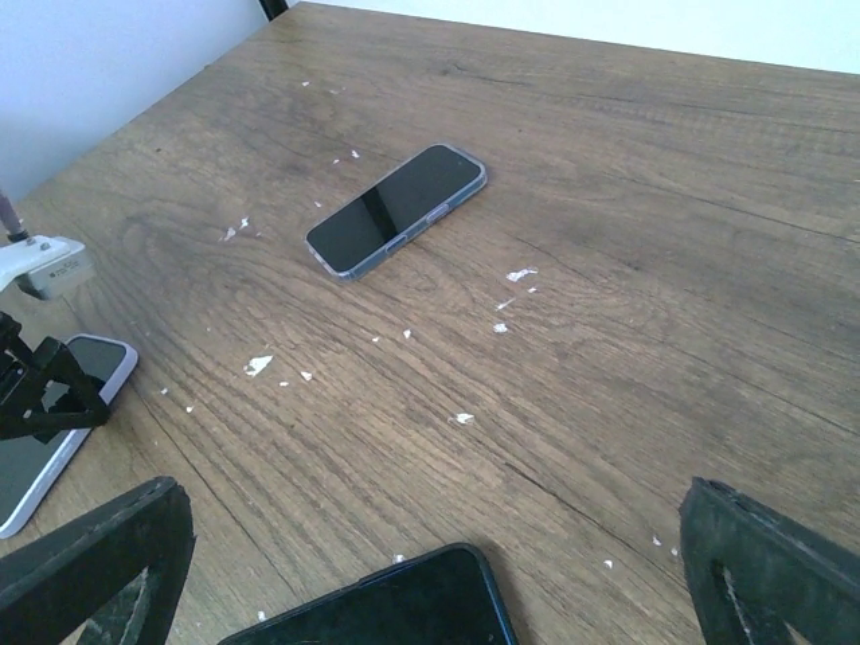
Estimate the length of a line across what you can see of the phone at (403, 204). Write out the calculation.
True span ~ 15.2 cm
Endpoints: (322, 262), (471, 157)
Span in pixels = sqrt((471 - 322)**2 + (262 - 157)**2) = 182 px
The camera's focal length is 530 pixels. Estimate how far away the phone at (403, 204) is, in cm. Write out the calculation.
Distance from the camera = focal length * true span / span in pixels = 530 * 15.2 / 182 = 44.3 cm
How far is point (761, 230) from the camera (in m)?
0.334
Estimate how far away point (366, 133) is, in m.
0.523
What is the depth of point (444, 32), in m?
0.608
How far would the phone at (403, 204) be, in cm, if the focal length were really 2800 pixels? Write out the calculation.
Distance from the camera = focal length * true span / span in pixels = 2800 * 15.2 / 182 = 233.8 cm
